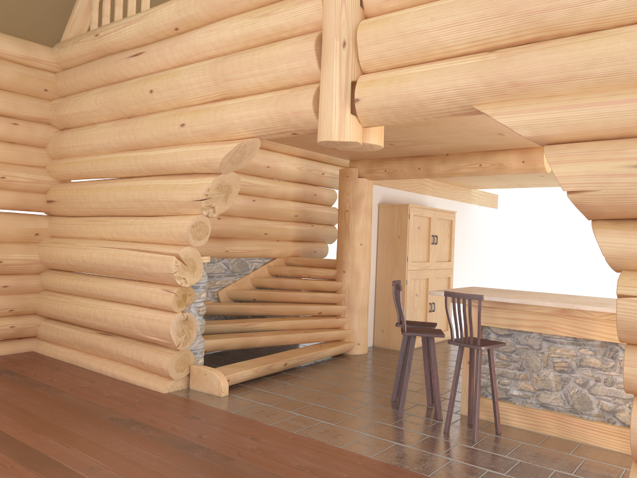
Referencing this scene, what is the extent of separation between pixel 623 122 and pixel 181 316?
4.62 metres

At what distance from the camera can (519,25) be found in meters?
3.85

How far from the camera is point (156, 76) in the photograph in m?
6.40

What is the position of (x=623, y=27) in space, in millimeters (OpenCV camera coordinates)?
(1939, -1349, 3514)

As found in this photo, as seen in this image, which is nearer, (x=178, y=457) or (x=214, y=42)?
(x=178, y=457)

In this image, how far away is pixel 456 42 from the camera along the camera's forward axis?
4.15 metres

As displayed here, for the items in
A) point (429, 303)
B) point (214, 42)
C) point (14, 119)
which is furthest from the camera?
point (429, 303)

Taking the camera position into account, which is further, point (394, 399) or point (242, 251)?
point (242, 251)

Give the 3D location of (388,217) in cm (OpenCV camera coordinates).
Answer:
(117, -36, 923)

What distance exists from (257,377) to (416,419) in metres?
2.13

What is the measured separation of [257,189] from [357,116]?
4.20m

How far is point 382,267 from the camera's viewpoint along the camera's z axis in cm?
928

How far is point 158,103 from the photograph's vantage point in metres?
6.45

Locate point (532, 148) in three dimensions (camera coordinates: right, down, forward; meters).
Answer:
(2.72, -1.15, 7.00)

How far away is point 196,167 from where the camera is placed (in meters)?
5.97

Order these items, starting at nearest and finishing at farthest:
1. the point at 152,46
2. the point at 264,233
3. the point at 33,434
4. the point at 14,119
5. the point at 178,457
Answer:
the point at 178,457
the point at 33,434
the point at 152,46
the point at 14,119
the point at 264,233

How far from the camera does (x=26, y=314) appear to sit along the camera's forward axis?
7945mm

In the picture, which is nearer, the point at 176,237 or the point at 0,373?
the point at 176,237

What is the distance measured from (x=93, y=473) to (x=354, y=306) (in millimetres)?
5199

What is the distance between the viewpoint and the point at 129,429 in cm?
490

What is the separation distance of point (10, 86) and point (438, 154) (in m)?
5.99

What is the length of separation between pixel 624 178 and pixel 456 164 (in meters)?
4.35

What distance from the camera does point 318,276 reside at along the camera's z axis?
29.2 feet
